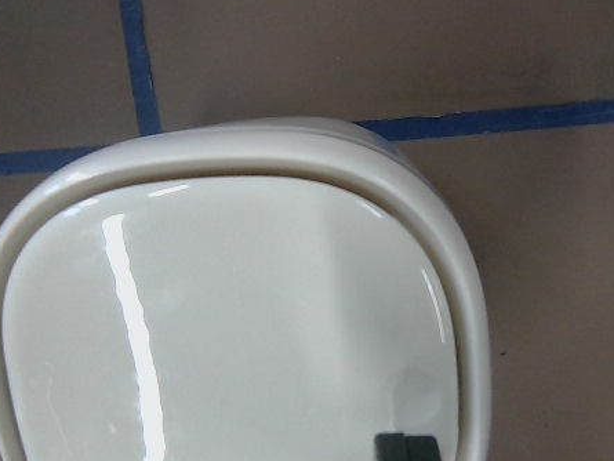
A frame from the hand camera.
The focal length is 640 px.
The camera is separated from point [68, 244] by 15.5cm.
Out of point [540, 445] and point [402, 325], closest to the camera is point [402, 325].
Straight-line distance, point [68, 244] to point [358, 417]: 8.1cm.
